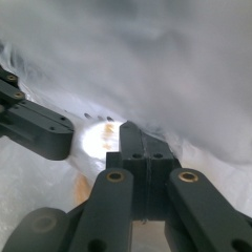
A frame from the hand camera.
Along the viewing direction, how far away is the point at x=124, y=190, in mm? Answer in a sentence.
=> The estimated depth of the point at x=124, y=190 from the camera is 63 millimeters.
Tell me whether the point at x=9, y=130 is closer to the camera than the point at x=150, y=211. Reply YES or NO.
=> NO.
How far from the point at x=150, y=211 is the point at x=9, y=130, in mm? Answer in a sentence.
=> In the real scene, the point at x=9, y=130 and the point at x=150, y=211 are separated by 98 millimeters, point to point.
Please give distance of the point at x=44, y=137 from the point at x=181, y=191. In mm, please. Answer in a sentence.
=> The distance of the point at x=44, y=137 from the point at x=181, y=191 is about 94 millimeters.
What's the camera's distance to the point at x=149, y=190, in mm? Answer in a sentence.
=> The point at x=149, y=190 has a depth from the camera of 80 millimeters.
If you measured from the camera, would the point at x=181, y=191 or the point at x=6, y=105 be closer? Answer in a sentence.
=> Of the point at x=181, y=191 and the point at x=6, y=105, the one in front from the camera's view is the point at x=181, y=191.
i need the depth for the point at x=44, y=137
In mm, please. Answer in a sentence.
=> In camera coordinates, the point at x=44, y=137 has a depth of 132 millimeters.
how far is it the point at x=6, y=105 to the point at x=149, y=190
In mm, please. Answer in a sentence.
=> As the crow flies, the point at x=6, y=105 to the point at x=149, y=190 is 117 millimeters.
